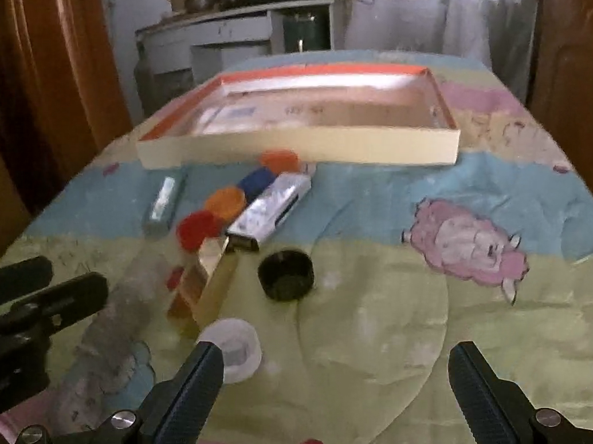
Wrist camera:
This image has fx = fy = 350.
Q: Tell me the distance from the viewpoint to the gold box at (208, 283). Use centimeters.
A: 17.6 cm
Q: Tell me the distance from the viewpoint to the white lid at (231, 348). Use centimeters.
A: 15.6 cm
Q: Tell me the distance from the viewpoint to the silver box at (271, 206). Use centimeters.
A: 23.2 cm
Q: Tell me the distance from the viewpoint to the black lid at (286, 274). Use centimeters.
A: 19.0 cm
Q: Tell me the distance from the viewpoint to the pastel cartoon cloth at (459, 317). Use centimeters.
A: 17.1 cm
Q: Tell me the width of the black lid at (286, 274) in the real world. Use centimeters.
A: 3.1 cm
